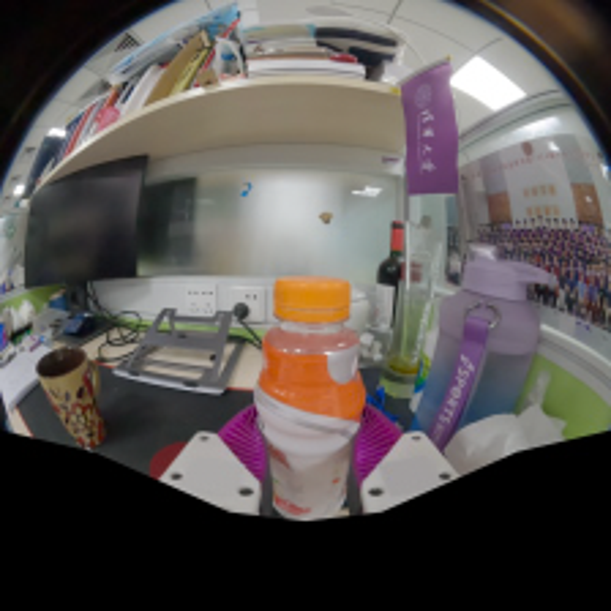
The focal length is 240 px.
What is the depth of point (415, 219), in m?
0.46
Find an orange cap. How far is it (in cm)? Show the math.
Location: (312, 301)
Endpoints: (274, 301), (350, 301)
Apparent size = 350 - 274 = 76 px
True size ≈ 3.2 cm
Distance = focal length · true size / apparent size = 240 · 3.2 / 76 = 10.1 cm
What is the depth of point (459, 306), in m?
0.17
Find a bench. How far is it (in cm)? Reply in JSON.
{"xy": [165, 402], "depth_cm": 27.6}
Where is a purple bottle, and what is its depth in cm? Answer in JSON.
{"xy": [481, 342], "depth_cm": 12.8}
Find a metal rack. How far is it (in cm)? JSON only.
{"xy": [173, 355], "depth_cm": 42.6}
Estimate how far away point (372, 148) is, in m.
0.46
